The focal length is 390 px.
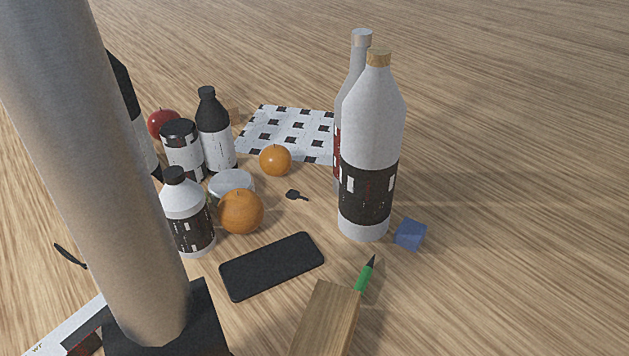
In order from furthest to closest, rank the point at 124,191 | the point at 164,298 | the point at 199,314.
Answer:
the point at 199,314 → the point at 164,298 → the point at 124,191

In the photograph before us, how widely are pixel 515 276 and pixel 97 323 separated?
23.46 inches

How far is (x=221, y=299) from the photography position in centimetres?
56.6

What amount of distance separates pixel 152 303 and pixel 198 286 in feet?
0.191

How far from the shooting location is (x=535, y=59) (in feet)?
3.861

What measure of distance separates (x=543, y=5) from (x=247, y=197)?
1.575 metres

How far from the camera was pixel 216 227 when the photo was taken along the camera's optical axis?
0.675m

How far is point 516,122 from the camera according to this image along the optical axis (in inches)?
35.99

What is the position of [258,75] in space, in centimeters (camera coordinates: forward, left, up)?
(112.5, 16.3, 30.0)

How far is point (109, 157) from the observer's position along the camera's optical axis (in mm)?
242

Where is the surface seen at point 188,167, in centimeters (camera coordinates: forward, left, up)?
(72.4, 23.8, 2.0)

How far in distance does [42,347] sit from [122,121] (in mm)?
400

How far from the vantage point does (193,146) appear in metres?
0.708

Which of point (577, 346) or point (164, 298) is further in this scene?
point (577, 346)

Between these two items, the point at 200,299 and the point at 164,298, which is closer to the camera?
the point at 164,298

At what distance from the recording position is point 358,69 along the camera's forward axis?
576mm

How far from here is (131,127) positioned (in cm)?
26.2
